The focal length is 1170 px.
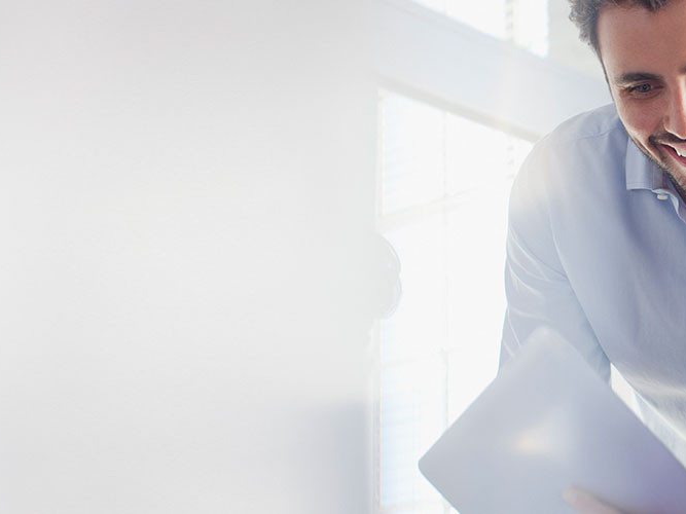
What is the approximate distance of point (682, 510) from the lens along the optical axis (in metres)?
1.04

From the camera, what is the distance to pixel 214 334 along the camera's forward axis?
234cm

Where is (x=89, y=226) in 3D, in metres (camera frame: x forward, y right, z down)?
(2.21, -0.45, -0.05)

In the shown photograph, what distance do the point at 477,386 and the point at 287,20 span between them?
1030 mm

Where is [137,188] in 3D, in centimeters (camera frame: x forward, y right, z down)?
(228, -38, -13)

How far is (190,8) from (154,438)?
86cm

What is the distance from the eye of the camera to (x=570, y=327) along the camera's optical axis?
166 cm

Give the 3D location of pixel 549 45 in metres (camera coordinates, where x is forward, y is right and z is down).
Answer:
(3.28, 0.58, -0.60)

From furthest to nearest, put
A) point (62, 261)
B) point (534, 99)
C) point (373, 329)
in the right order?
point (534, 99) → point (373, 329) → point (62, 261)

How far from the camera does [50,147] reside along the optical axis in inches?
85.6

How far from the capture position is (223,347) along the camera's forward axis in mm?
2352

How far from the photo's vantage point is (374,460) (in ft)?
8.47

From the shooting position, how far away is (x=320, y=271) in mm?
2501

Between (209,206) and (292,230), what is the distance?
196 millimetres

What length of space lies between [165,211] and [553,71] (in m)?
1.36

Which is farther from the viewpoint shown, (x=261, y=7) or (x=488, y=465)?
(x=261, y=7)

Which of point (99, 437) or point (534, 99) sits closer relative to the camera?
point (99, 437)

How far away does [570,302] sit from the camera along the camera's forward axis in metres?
1.68

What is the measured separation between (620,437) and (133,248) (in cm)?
141

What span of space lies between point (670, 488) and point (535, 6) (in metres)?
2.38

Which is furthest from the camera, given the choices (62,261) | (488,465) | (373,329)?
(373,329)

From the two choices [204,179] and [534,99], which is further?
[534,99]

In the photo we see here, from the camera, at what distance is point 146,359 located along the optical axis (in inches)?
89.0
